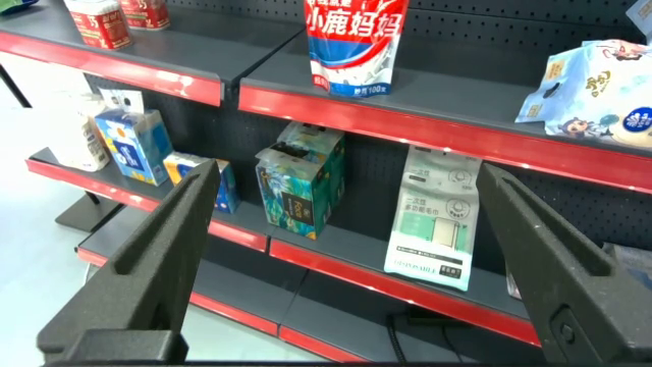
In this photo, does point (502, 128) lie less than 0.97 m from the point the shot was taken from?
Yes
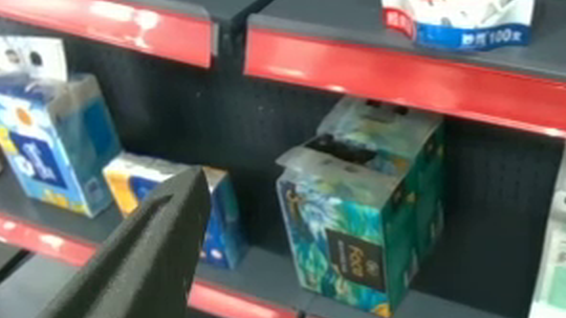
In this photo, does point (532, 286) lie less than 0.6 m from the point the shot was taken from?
No
